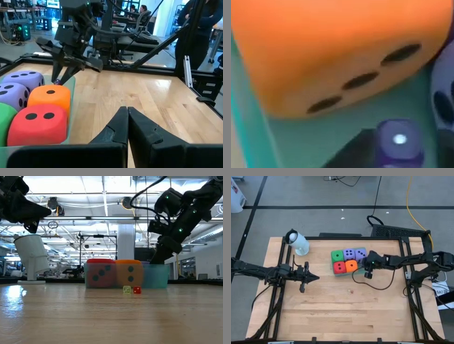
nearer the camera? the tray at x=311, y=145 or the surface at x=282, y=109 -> The surface at x=282, y=109
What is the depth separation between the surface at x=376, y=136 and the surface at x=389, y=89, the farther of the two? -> 3.1in
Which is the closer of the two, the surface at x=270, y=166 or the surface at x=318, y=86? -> The surface at x=318, y=86
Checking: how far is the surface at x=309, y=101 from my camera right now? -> 5.5in
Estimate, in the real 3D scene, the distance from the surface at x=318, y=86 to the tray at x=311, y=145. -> 1.9in
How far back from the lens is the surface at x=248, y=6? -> 4.3in
